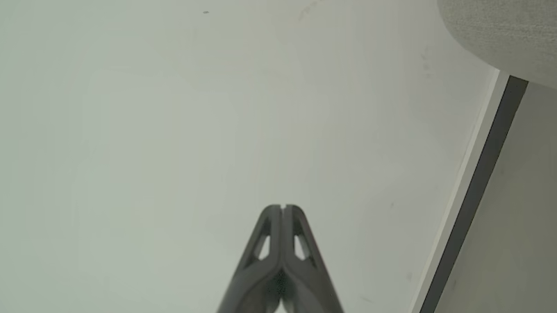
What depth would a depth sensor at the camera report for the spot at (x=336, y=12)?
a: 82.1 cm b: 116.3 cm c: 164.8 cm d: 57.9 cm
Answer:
d: 57.9 cm
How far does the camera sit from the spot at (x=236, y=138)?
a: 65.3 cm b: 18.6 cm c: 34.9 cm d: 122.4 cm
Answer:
a: 65.3 cm
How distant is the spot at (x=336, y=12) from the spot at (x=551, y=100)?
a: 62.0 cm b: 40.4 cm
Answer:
b: 40.4 cm
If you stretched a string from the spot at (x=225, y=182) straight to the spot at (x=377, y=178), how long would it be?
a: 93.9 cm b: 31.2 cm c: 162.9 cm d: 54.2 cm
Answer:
b: 31.2 cm
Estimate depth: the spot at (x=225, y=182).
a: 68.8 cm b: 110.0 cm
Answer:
a: 68.8 cm
